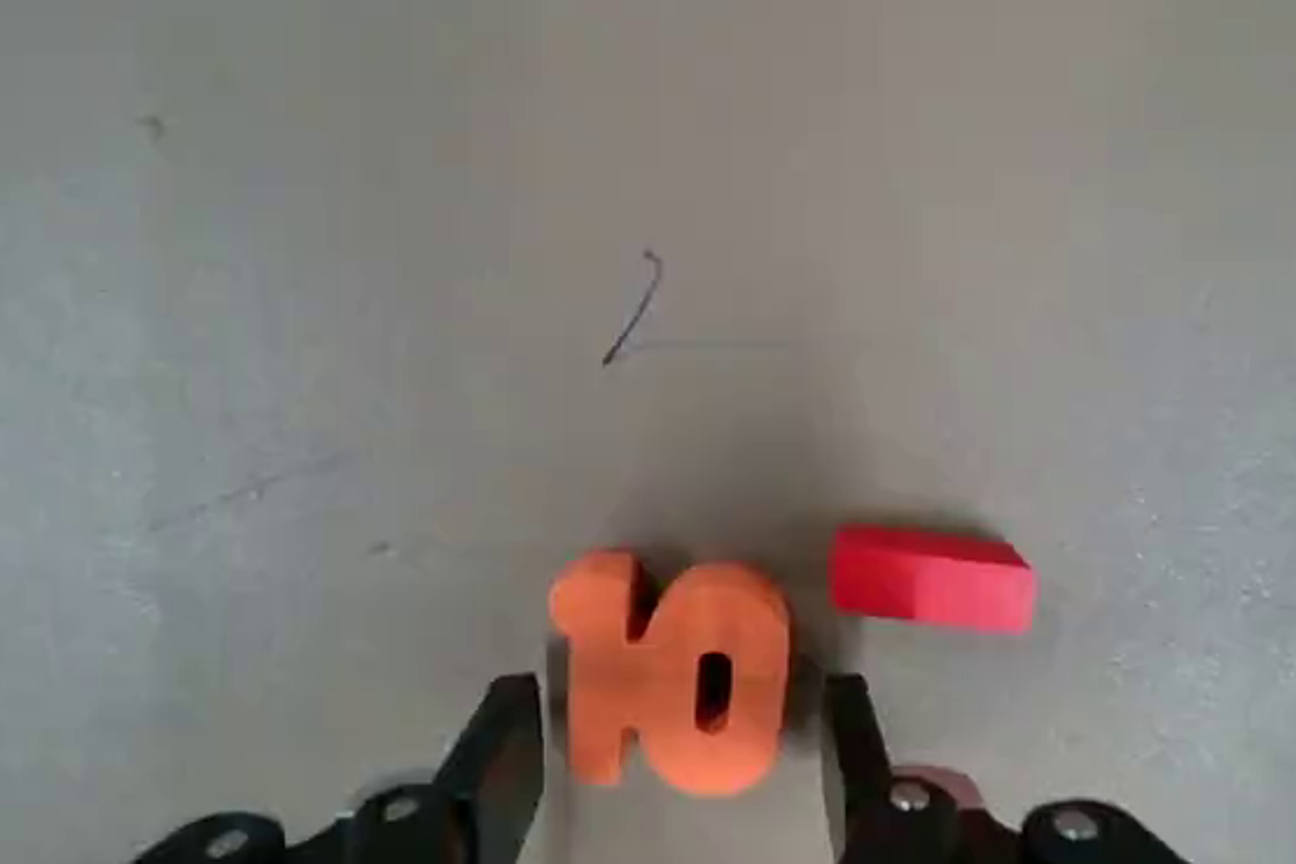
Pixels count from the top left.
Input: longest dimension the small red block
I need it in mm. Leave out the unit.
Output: 32
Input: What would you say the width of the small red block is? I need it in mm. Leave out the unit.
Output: 14
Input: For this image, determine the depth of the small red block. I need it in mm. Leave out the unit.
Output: 143
